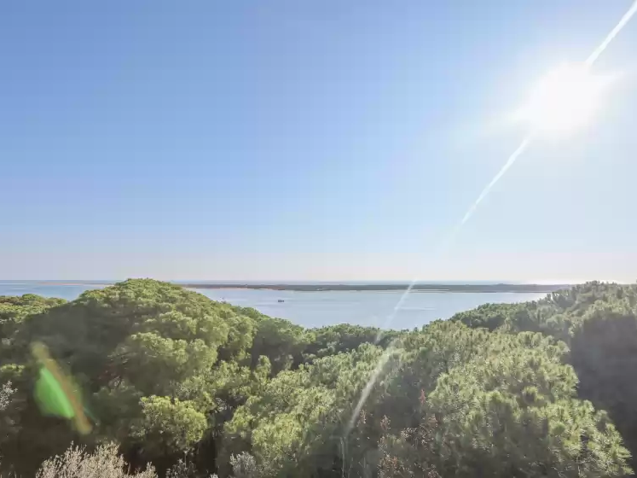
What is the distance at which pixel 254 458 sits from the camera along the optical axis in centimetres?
878

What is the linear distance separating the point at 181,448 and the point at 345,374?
17.9 ft

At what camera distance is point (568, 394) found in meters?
6.92

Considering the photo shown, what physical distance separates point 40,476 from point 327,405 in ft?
21.3

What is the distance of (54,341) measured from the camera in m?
14.3

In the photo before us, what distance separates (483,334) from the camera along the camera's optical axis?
1029 centimetres

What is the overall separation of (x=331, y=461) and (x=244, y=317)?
11.0 m

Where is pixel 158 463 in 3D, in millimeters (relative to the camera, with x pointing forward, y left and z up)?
(12375, 4729, -6604)

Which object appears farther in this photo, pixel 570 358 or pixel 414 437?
pixel 570 358

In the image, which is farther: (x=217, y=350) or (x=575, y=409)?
(x=217, y=350)

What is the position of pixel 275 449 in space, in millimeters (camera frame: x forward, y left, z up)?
(8109, 825, -4055)

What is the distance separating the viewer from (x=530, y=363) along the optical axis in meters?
7.25

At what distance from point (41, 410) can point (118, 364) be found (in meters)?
2.39

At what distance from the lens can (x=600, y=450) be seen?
5.38 metres

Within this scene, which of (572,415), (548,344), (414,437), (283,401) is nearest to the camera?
(572,415)

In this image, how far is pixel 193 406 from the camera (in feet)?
40.5

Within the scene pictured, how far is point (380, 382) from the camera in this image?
8.84m

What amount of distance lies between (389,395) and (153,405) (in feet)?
22.7

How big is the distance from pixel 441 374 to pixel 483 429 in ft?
6.50

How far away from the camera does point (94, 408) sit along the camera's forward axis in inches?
485

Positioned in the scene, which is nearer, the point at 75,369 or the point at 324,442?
the point at 324,442

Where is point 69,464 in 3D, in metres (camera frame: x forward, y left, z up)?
(7.51, 4.46, -4.04)

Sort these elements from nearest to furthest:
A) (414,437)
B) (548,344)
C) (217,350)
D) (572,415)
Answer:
(572,415) < (414,437) < (548,344) < (217,350)
